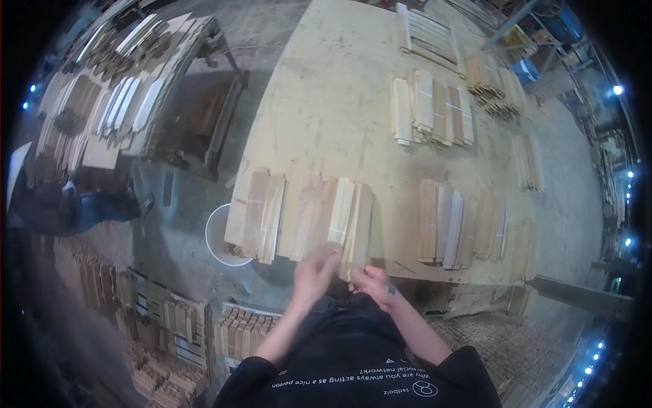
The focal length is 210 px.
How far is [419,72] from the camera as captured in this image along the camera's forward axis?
51.7 centimetres

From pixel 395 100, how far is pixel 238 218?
571 millimetres

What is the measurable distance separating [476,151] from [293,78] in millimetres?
656

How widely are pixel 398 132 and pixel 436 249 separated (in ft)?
1.17

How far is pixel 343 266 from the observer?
1.468 ft

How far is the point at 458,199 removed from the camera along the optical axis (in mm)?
561

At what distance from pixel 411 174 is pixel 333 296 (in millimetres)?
454

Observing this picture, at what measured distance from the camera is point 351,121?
54.8 centimetres

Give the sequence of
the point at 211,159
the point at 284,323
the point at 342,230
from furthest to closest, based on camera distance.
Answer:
the point at 211,159, the point at 342,230, the point at 284,323

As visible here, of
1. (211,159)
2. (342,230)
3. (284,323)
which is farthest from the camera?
(211,159)

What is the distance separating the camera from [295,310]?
1.266 feet

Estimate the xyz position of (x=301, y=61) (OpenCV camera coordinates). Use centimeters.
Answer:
(-8.0, -50.0, 55.3)

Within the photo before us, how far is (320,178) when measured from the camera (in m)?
0.54

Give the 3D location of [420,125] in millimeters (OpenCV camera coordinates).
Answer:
(265, -247, 503)

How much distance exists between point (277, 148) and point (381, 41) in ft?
1.91

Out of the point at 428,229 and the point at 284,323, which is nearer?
the point at 284,323

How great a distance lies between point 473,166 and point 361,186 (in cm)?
42.7

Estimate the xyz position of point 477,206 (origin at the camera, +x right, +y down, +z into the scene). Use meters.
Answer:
(0.507, -0.026, 0.564)

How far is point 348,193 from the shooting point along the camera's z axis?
21.36 inches

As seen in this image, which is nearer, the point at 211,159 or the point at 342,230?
the point at 342,230

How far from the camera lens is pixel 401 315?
15.45 inches

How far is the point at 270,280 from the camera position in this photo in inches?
50.80
